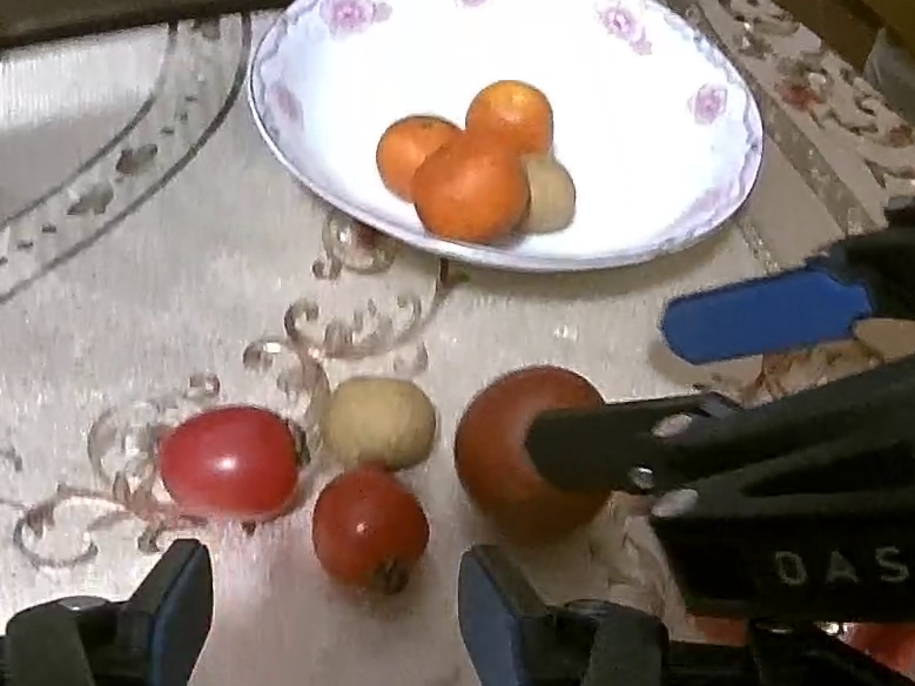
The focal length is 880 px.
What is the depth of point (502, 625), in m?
0.111
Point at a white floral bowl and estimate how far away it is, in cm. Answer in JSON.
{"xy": [658, 125], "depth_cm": 30.5}
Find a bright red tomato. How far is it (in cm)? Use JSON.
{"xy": [227, 464], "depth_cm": 20.7}
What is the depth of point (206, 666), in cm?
19.5
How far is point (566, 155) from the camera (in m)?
0.300
